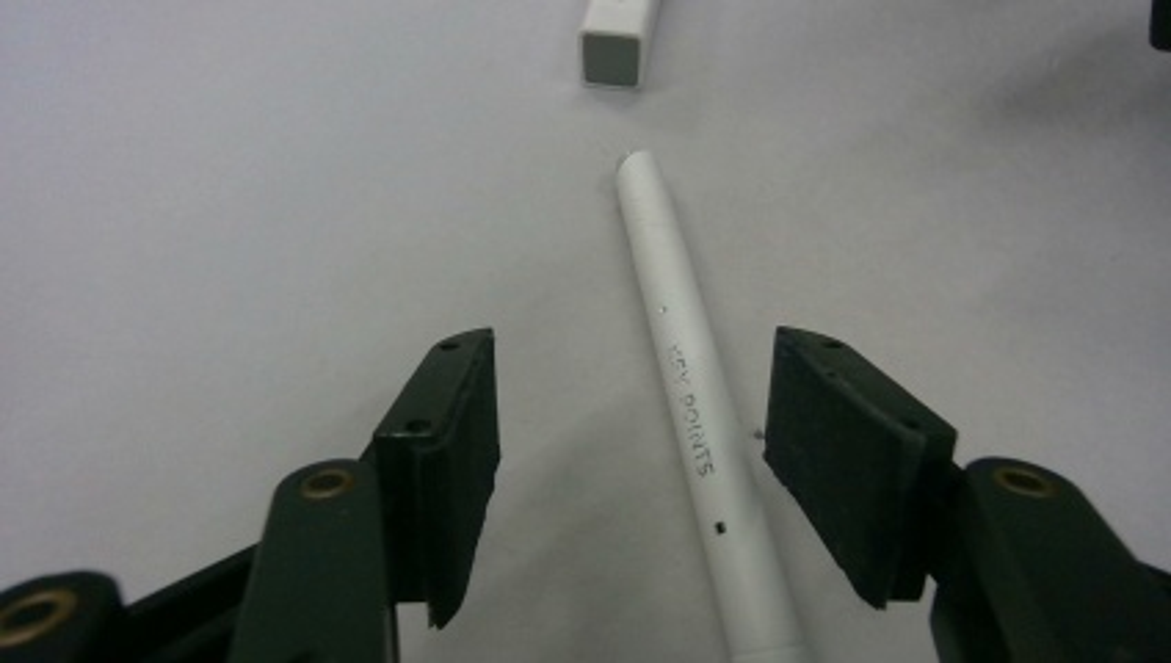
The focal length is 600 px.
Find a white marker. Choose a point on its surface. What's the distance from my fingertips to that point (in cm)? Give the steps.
Where the fingertips would meet: pixel (636, 371), depth ~ 11.4 cm
White marker: pixel (763, 633), depth ~ 9.9 cm
Forward = object depth - fingertip depth = 9.9 - 11.4 = -1.5 cm
Right of the fingertips ~ 2.0 cm
Down from the fingertips ~ 4.3 cm
Distance = sqrt(forward**2 + right**2 + down**2) = sqrt((-1.5)**2 + 2.0**2 + 4.3**2) = 5.0 cm
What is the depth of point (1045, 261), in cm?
15.1
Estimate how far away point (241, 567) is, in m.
0.06
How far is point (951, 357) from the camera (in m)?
0.14
